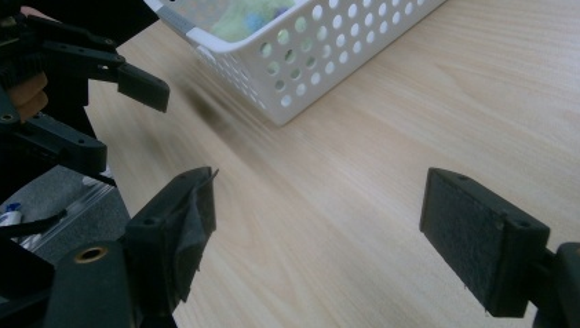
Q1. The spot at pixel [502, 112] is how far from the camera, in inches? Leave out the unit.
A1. 7.5

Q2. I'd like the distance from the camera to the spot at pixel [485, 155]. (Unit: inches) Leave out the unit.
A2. 7.0

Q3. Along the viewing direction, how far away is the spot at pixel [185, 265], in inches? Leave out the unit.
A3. 2.9

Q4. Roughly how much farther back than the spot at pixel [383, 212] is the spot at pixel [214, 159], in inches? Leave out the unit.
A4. 2.9

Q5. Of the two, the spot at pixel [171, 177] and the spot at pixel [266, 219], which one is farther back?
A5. spot at pixel [171, 177]

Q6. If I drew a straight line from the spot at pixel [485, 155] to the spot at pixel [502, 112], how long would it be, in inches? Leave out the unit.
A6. 1.4

